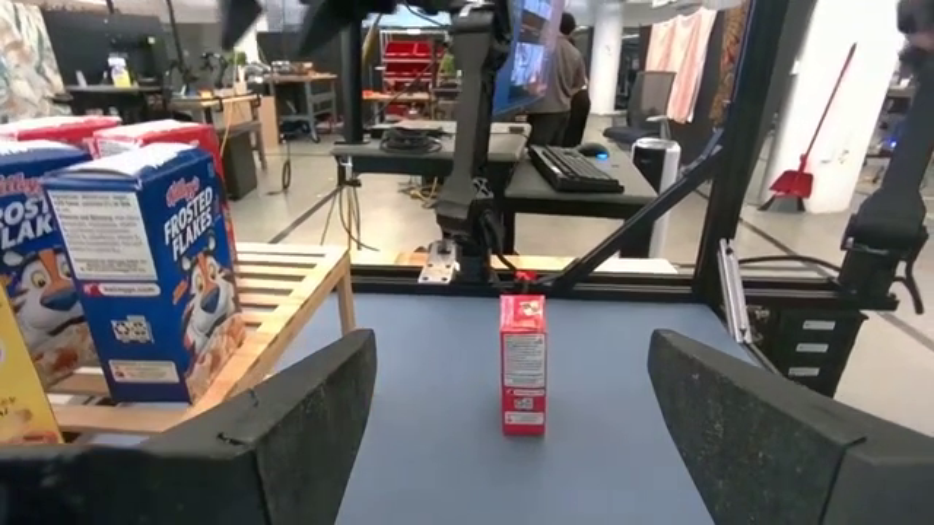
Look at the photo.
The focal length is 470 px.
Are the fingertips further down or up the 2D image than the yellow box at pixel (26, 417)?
Up.

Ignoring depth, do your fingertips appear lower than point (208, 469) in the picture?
No.

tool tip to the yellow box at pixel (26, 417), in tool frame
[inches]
Left 6.9 inches, down 2.3 inches, forward 1.9 inches.

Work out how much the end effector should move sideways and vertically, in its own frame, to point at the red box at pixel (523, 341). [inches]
Right 1.4 inches, down 5.8 inches.

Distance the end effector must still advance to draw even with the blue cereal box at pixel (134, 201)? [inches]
Approx. 4.0 inches.

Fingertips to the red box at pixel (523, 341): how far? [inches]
Approx. 12.2 inches.

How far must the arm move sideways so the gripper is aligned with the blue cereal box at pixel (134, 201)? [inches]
Left 6.1 inches.

